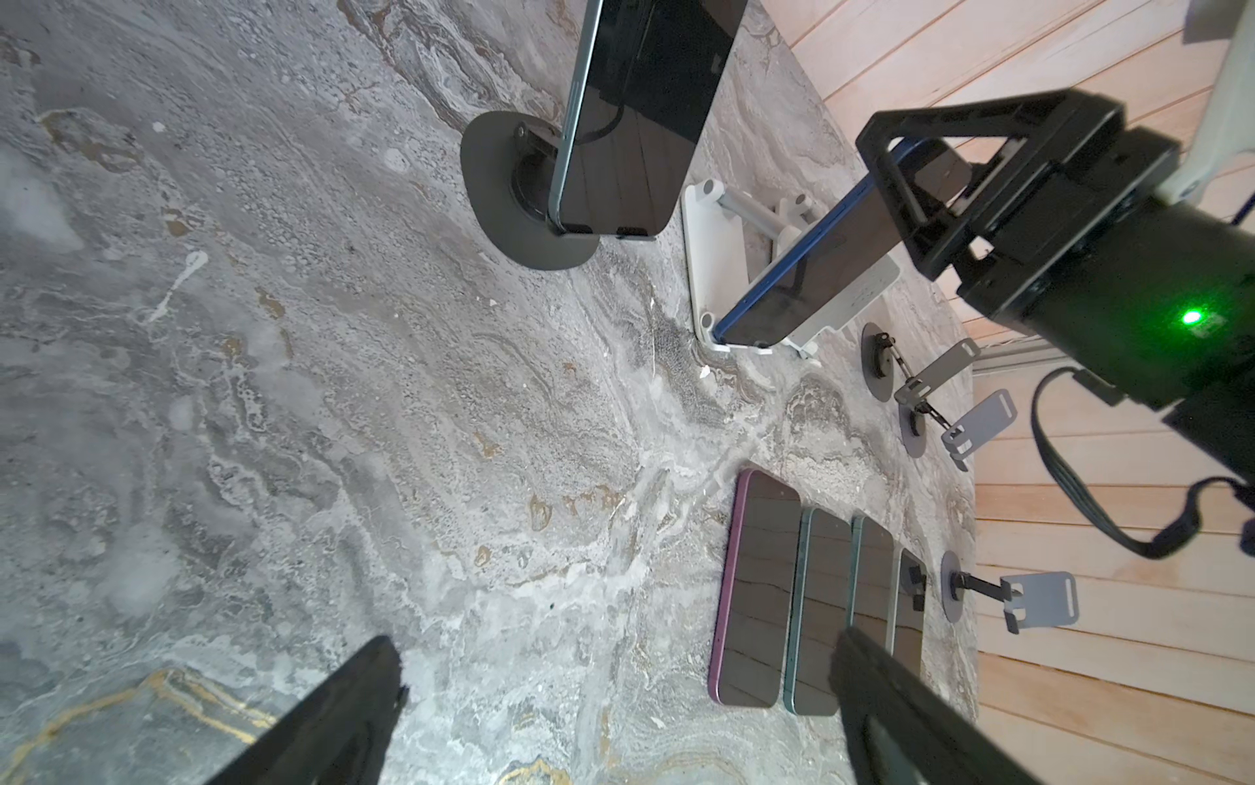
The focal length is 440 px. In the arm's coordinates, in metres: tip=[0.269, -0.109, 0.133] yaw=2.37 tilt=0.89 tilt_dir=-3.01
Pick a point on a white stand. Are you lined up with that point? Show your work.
White stand: pixel (700, 272)
Where the gripper would land, going straight down: (435, 579)
Offset right in the image ≈ 0.166 m
Offset up in the image ≈ 0.178 m
Image right, in the arm's axes = (cos(yaw), sin(yaw)) = (cos(2.37), sin(2.37)) = (-0.717, 0.697)
Image up, in the arm's axes = (-sin(yaw), cos(yaw)) = (-0.697, -0.717)
Move = offset right × image right + offset up × image up = 0.166 × (-0.717, 0.697) + 0.178 × (-0.697, -0.717) = (-0.243, -0.012) m
Target = tip + move = (0.269, -0.109) + (-0.243, -0.012) = (0.026, -0.121) m
Distance to move = √((-0.243)² + (-0.012)²) = 0.243 m
Lined up (within 0.02 m)? 0.243 ≥ 0.02, so no
